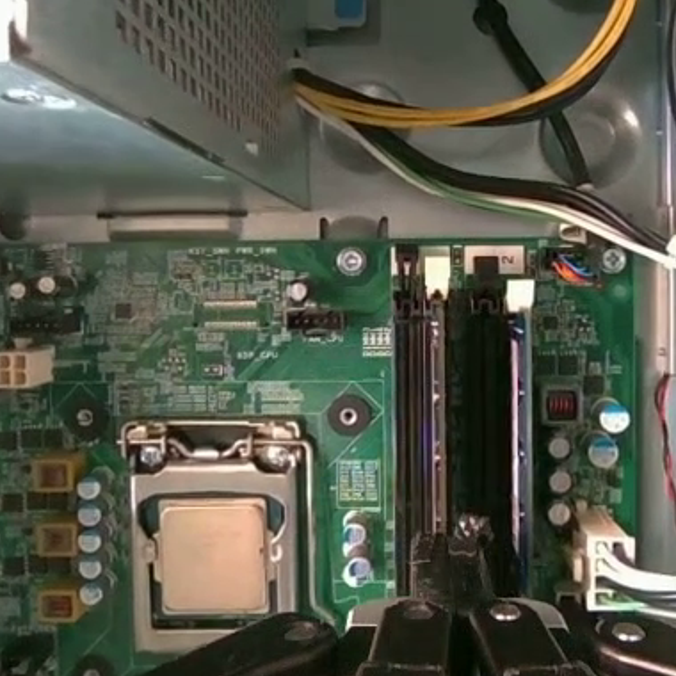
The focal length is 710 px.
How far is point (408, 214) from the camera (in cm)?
20.2
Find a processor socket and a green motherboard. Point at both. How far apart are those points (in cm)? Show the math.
Processor socket: at (214, 534), depth ≈ 19.4 cm
Green motherboard: at (194, 333), depth ≈ 19.8 cm
Difference across the image ≈ 5.6 cm
Depth difference = 19.8 - 19.4 = 0.4 cm
Total distance = sqrt(difference across the image^2 + depth difference^2) = sqrt(5.6^2 + 0.4^2) = 5.6 cm
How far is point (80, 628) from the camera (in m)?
0.20
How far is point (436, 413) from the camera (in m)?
0.18
